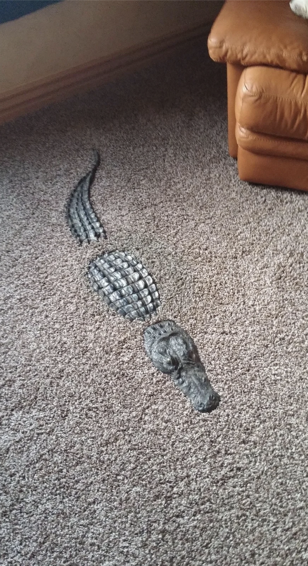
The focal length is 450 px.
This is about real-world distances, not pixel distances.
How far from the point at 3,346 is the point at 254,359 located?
0.83 m

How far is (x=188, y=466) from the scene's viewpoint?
1.22 meters

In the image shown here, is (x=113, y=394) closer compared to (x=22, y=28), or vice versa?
(x=113, y=394)

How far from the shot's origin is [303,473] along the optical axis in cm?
119

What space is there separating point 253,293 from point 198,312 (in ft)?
0.68

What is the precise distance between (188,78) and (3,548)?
2.35 metres

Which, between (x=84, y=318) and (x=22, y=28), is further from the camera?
(x=22, y=28)

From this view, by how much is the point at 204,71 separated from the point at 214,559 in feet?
7.78

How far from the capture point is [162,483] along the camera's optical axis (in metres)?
1.20

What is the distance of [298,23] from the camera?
1604 millimetres

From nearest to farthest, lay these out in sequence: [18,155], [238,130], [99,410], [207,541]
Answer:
[207,541]
[99,410]
[238,130]
[18,155]

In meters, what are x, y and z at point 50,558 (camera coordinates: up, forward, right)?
(-0.67, 1.10, -0.25)

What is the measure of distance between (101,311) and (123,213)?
1.63 feet

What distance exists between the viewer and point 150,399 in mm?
1355

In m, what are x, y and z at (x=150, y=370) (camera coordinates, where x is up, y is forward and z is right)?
(-0.28, 1.42, -0.01)

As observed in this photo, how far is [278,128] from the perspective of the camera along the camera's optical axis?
161cm

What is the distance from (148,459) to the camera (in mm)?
1239

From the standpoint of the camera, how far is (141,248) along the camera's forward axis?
1.75 m

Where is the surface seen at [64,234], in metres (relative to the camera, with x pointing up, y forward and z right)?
(0.20, 1.83, -0.36)

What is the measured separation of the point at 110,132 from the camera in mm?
2238

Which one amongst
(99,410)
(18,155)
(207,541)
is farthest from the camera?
(18,155)

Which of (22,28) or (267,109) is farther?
(22,28)

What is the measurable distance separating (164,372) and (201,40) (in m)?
2.27
